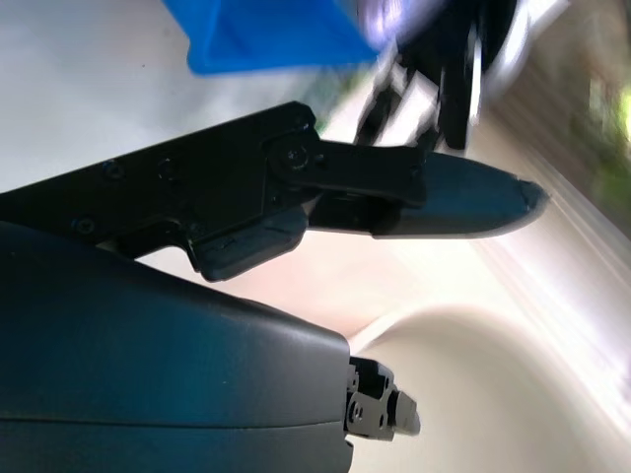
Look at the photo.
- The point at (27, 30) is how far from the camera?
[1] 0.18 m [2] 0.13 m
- [1]
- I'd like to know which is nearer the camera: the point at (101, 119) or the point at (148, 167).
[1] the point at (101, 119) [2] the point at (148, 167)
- [2]
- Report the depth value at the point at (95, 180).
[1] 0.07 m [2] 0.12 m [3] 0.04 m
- [1]
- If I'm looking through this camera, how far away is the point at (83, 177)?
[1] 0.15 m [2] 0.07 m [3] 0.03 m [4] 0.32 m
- [2]
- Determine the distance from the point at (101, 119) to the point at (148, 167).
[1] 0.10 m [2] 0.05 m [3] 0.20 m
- [3]
